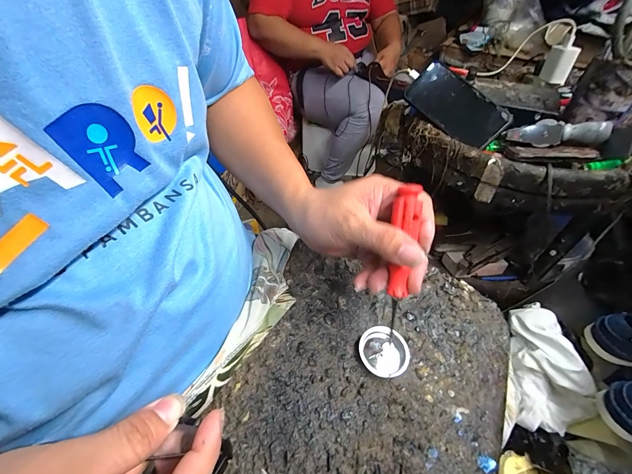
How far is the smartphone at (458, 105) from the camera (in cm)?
46.7
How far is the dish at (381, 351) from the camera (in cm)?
27.5
